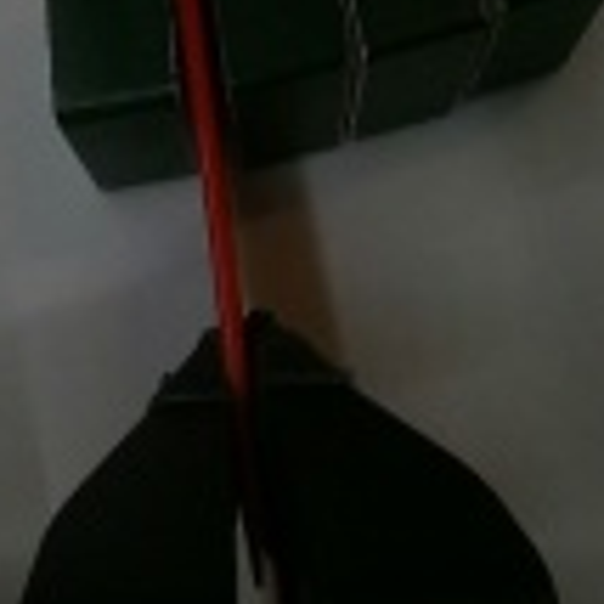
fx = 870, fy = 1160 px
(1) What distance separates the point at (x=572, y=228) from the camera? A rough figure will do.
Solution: 16 cm
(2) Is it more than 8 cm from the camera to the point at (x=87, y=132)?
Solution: yes
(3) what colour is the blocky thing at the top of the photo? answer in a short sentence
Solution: the blocky thing is dark green.
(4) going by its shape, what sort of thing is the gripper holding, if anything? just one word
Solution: rod
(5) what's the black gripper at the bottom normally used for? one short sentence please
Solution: it's used for grabbing and holding things.
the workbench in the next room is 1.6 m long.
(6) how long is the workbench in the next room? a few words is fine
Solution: 1.6 m long
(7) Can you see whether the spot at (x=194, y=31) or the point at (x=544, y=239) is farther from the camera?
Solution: the point at (x=544, y=239)
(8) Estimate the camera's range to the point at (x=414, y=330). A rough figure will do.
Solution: 16 cm
